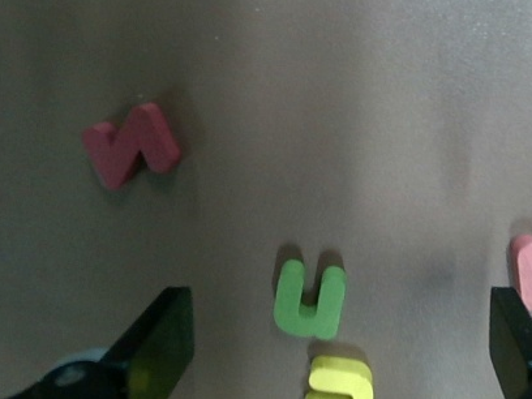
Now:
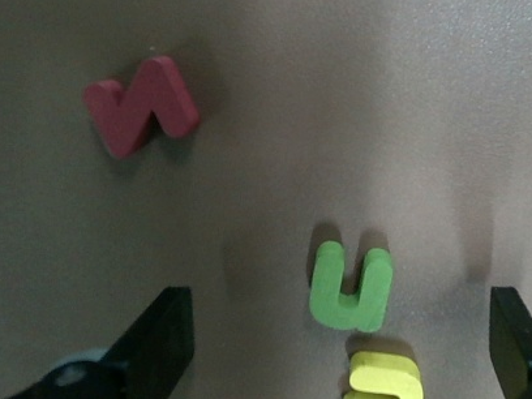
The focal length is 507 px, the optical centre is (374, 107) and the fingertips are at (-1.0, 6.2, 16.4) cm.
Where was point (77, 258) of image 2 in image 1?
[74, 274]
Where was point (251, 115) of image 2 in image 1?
[225, 152]
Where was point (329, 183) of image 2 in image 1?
[293, 209]
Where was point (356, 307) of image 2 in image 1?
[314, 316]
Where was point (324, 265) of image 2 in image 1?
[286, 280]
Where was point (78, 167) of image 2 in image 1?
[76, 196]
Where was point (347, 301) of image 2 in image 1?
[307, 312]
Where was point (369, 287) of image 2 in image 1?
[325, 300]
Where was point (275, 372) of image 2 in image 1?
[246, 373]
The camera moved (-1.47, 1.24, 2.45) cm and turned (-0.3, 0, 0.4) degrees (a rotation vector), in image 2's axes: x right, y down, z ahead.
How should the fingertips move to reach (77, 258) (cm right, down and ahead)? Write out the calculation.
In image 1: (74, 274)
Lens distortion: small
Without the rotation = (74, 274) rotated by (0.3, 0, -0.4) degrees = (76, 273)
Parallax in y = 273 - 258 = 15 px
Pixels from centre = 273 - 107 = 166 px
Depth = (focal length * move down - pixels from centre * move ahead) / parallax = (507 * 1.24 - 166 * 2.45) / 15 = (628.68 - 406.7) / 15 = 221.98 / 15 = 14.8 cm
Right of the camera: about -8.8 cm
Down from the camera: about 4.5 cm
From the fingertips = (right, down, depth) - fingertips = (-8.8, 4.5, 14.8) - (-1.0, 6.2, 16.4) = (-7.8, -1.7, -1.6) cm
Between the fingers? no
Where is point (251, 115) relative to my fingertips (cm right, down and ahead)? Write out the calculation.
In image 1: (225, 152)
Lens distortion: small
Without the rotation = (225, 152) rotated by (0.3, 0, -0.4) degrees = (225, 150)
Parallax in y = 150 - 115 = 35 px
Pixels from centre = 150 - 107 = 43 px
Depth = (focal length * move down - pixels from centre * move ahead) / parallax = (507 * 1.24 - 43 * 2.45) / 35 = (628.68 - 105.35) / 35 = 523.33 / 35 = 15.0 cm
Right of the camera = (x - centre x) * depth / focal length = (251 - 374) * 15.0 / 507 = -3.6 cm
Down from the camera = (y - centre y) * depth / focal length = (115 - 107) * 15.0 / 507 = 0.2 cm
From the fingertips = (right, down, depth) - fingertips = (-3.6, 0.2, 15.0) - (-1.0, 6.2, 16.4) = (-2.6, -6.0, -1.4) cm
Between the fingers? no
